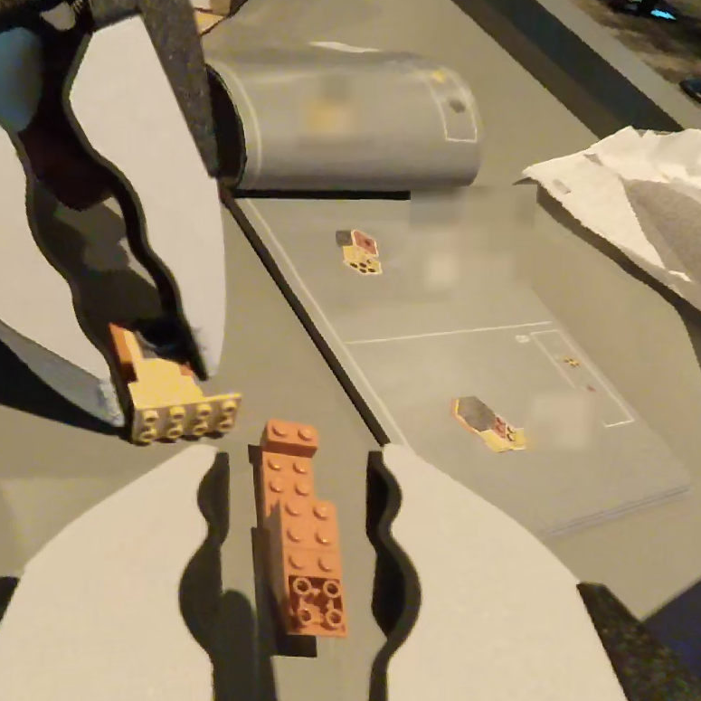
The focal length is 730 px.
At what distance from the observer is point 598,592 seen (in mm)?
91

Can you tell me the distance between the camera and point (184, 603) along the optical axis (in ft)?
0.28

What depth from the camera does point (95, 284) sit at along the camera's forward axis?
0.26 m

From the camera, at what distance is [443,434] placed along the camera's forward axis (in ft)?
0.86

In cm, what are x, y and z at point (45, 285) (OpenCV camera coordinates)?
(-8.0, -1.5, 19.0)

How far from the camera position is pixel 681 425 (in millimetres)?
332

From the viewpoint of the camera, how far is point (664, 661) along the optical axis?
3.17 inches

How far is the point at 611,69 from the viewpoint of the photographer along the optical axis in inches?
27.11

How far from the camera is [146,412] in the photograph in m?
0.20

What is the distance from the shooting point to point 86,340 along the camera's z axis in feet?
0.64
